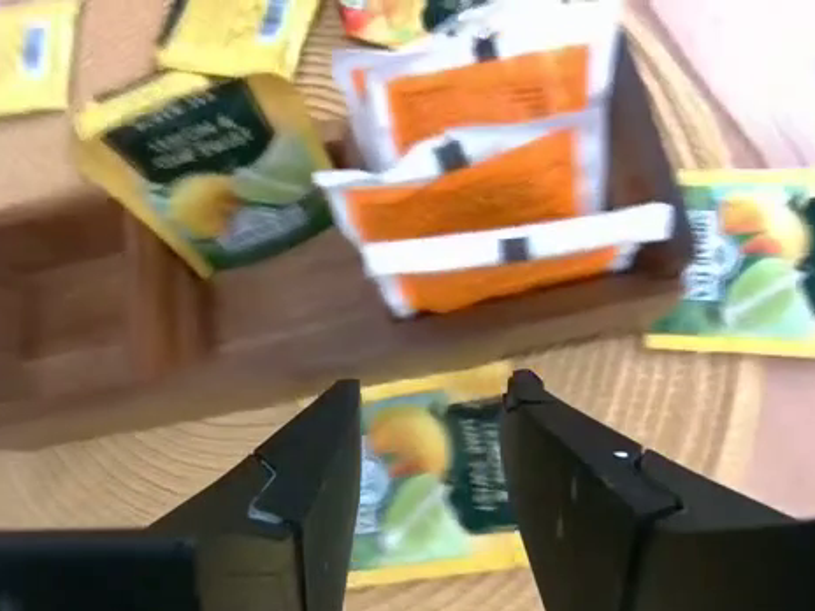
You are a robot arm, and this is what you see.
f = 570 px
Q1. For someone standing across from the camera and looking straight back at it, is the yellow sachet at <4, 58> to the left or right of the green-and-yellow tea sachet at <796, 283>?
(a) left
(b) right
A1. (b) right

Q2. If x runs from the photo's left edge rightward, is the green-and-yellow tea sachet at <796, 283>'s x minus the yellow sachet at <4, 58>'s x positive?
(a) yes
(b) no
A2. (a) yes

Q3. If this photo were printed and then turned round through a full circle, which side would the tray at <109, 345> be on, left or right?
(a) right
(b) left
A3. (b) left

Q4. Imagine walking toward the camera from a point far beyond both objects along its line of sight. Which would you reach second, the green-and-yellow tea sachet at <796, 283> or the yellow sachet at <4, 58>?
(a) the green-and-yellow tea sachet
(b) the yellow sachet
A4. (a) the green-and-yellow tea sachet

